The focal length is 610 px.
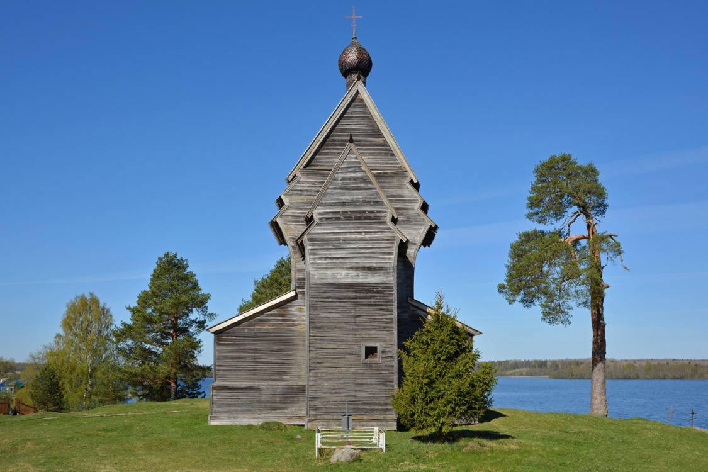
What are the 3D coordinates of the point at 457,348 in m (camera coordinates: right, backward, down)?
(3.54, -21.00, 3.85)

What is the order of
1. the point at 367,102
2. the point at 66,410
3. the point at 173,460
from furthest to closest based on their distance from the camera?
the point at 66,410, the point at 367,102, the point at 173,460

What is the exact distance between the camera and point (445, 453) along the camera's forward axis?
19109 mm

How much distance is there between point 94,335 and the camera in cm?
5288

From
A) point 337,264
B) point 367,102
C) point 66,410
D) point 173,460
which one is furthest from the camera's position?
point 66,410

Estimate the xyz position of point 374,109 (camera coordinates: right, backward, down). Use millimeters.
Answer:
(962, -29250, -6056)

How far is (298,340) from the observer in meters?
26.2

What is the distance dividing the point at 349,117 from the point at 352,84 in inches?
113

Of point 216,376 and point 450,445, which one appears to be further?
point 216,376

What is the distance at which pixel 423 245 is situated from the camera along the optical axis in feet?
98.4

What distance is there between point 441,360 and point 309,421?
658 centimetres

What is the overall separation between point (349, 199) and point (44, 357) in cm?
4151

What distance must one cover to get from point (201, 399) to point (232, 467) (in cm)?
2428

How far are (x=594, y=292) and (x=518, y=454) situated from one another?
47.1 ft

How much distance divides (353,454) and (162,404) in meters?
22.5

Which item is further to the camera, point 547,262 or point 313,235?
point 547,262

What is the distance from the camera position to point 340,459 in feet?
60.1

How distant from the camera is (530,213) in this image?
113 feet

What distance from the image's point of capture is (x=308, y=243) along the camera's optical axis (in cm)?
2502

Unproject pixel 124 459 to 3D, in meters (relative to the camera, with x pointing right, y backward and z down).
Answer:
(-7.19, -19.22, 7.02)

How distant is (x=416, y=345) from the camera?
21078 millimetres

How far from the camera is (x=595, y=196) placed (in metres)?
33.0

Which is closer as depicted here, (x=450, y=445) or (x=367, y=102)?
(x=450, y=445)
